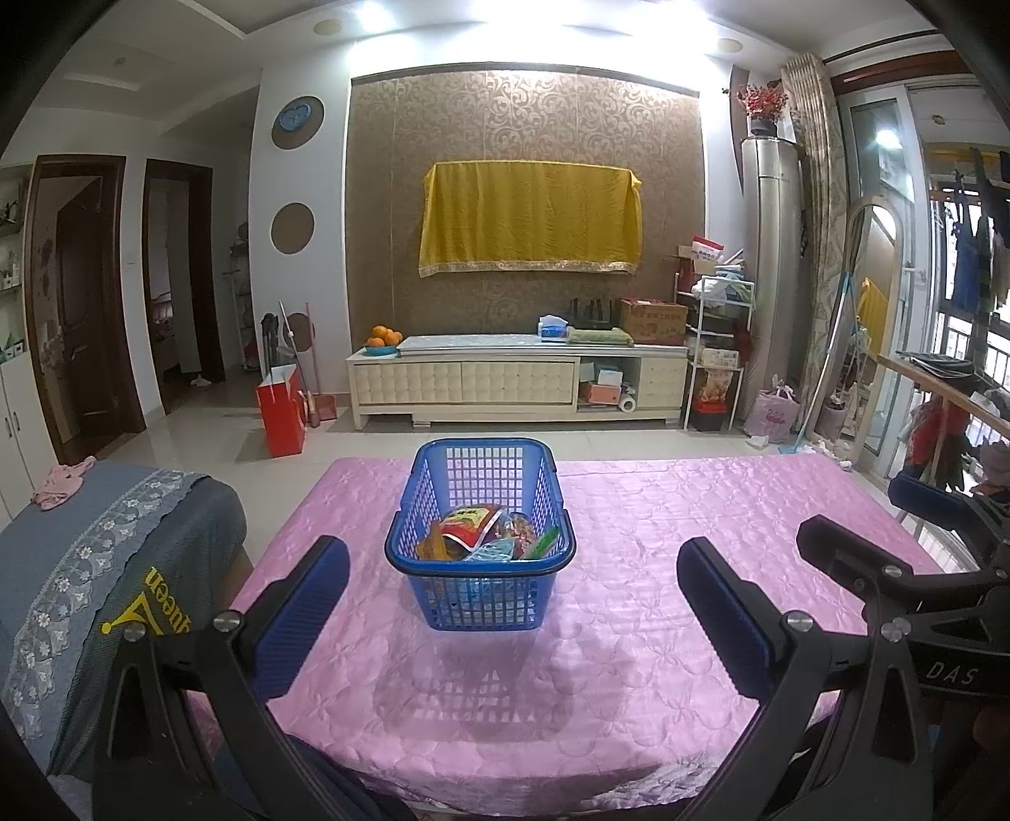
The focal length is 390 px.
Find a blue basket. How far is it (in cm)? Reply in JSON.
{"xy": [513, 474], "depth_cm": 53.1}
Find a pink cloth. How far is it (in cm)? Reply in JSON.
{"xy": [615, 705], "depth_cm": 26.8}
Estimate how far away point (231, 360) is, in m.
2.608
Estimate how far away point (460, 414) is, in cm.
176.5
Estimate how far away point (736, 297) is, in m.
1.524
